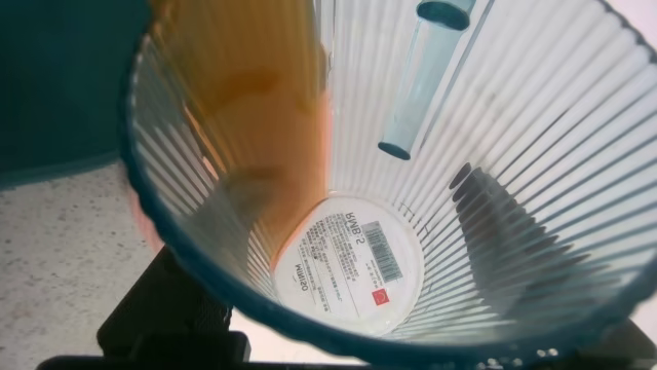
- What's the depth of the spot at pixel column 129, row 205 in this frame?
- The depth is 24.9 centimeters.
- Need depth of the spot at pixel column 106, row 284 from the camera.
- Somewhere near 26.9 centimeters.
- Can you see whether the spot at pixel column 70, row 17 or the spot at pixel column 121, row 241 is farther from the camera?
- The spot at pixel column 121, row 241 is more distant.
- How far from the camera would you say the spot at pixel column 44, row 146 is?
- I'd say 10.4 centimeters.
